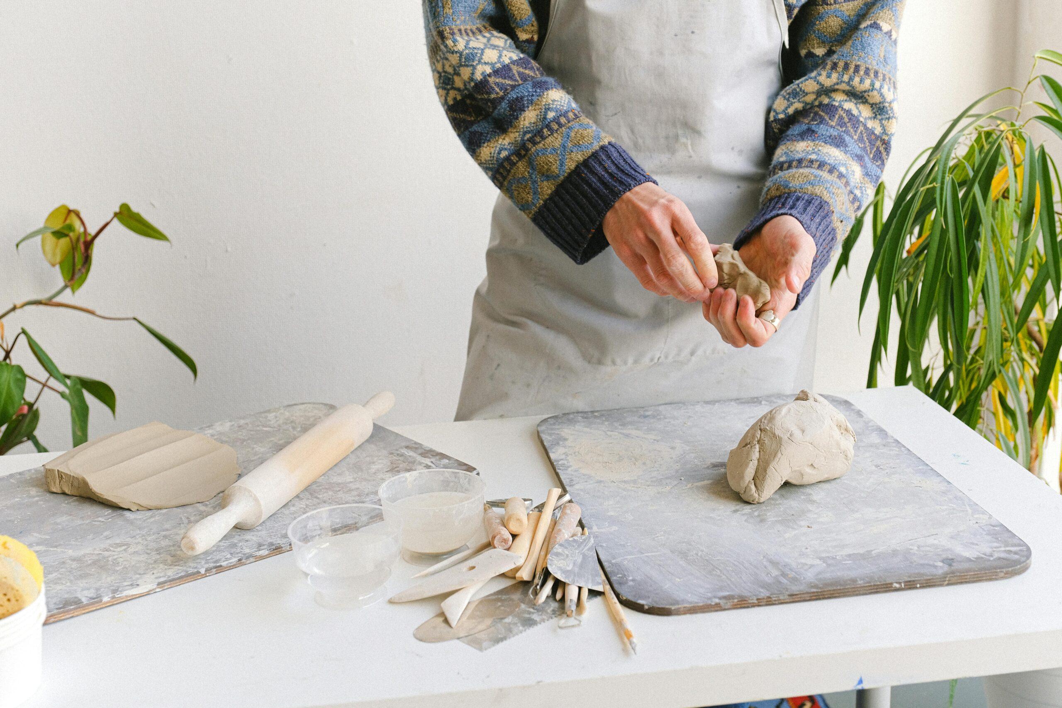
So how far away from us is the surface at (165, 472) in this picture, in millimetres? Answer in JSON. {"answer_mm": 1139}
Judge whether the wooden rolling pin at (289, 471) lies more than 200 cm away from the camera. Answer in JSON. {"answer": false}
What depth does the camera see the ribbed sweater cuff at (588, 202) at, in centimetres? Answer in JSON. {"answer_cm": 124.0}
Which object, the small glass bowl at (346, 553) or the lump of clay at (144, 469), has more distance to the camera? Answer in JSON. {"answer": "lump of clay"}
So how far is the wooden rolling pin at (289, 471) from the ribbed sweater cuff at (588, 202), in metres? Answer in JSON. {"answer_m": 0.389}
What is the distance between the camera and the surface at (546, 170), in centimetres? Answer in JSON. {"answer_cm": 125.5}
